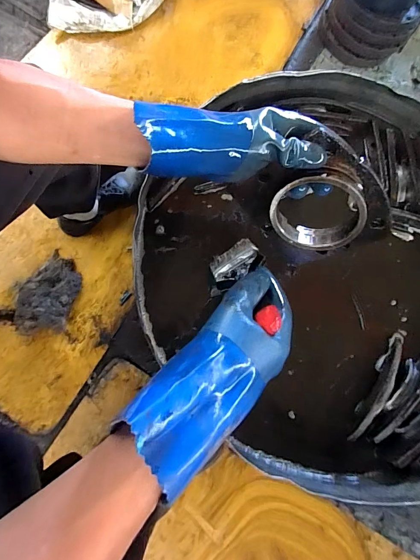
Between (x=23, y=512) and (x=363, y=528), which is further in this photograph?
(x=363, y=528)

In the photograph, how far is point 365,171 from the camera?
34.8 cm

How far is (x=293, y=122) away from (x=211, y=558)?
88.0 centimetres

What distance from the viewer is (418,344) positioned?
0.53 meters

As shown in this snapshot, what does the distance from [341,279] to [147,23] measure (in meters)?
1.02

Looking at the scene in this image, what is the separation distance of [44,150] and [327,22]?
1.02 metres

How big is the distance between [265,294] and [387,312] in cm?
26.8

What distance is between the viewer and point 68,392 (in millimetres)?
809

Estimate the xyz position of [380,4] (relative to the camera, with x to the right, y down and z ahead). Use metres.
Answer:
(0.456, -0.734, 0.787)

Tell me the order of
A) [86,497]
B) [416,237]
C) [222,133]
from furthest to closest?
1. [416,237]
2. [222,133]
3. [86,497]

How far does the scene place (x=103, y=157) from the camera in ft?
1.10

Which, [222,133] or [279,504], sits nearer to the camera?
[222,133]

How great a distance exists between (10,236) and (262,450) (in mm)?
738

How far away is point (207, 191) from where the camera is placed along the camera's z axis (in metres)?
0.53

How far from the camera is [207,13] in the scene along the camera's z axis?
97.8 centimetres

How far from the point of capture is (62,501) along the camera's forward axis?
274mm

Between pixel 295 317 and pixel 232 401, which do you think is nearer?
pixel 232 401

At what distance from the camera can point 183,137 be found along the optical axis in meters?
0.30

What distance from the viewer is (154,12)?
948mm

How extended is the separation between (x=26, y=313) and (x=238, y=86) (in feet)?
2.12

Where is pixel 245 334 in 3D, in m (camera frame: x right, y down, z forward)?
(0.030, 0.043, 0.313)

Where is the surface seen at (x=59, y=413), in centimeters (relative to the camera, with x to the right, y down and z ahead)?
(-33.0, 27.7, 80.1)

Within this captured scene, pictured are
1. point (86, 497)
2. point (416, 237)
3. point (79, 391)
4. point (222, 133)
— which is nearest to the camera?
point (86, 497)
